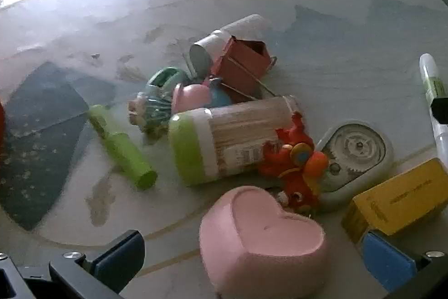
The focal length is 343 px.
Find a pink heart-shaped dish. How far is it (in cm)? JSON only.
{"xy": [262, 252], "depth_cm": 15.6}
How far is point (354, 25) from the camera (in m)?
0.357
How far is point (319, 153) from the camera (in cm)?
19.3
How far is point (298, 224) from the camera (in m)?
0.177
